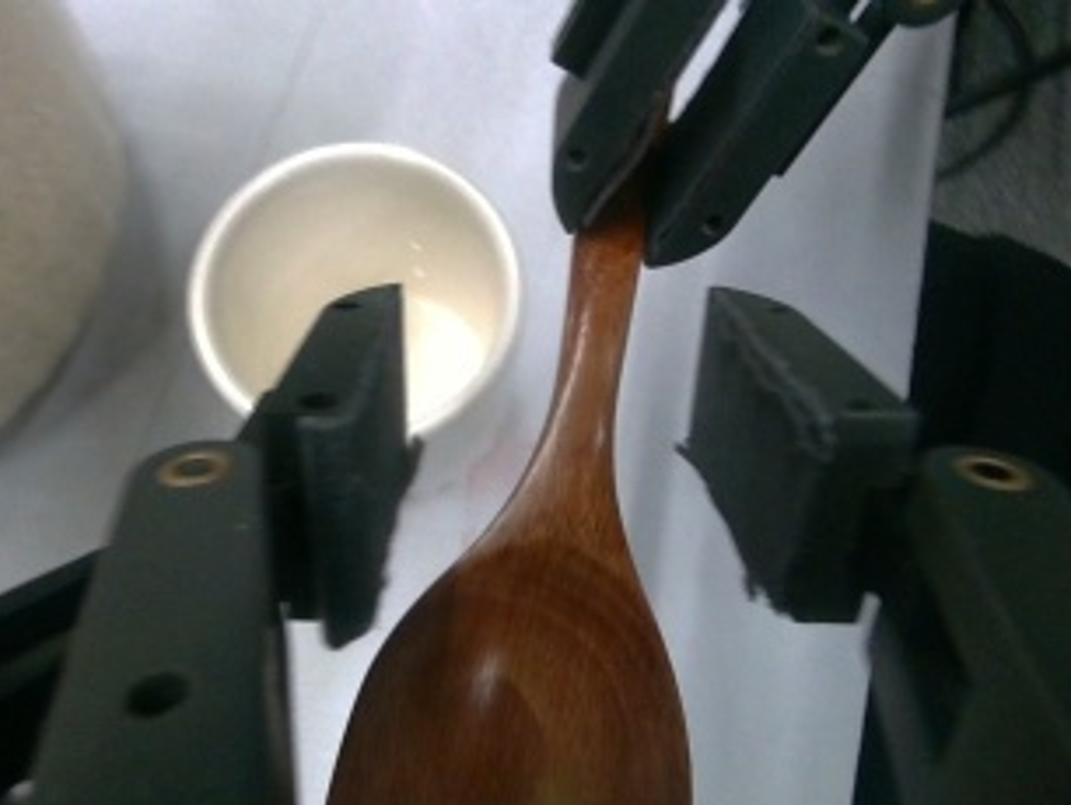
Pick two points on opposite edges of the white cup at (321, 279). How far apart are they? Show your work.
True size ≈ 6.2 cm
Endpoints: (196, 262), (519, 306)
Apparent size = √((519 - 196)² + (306 - 262)²) = 326 px
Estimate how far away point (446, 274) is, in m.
0.170
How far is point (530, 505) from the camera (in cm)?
9.9
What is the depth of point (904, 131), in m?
0.237
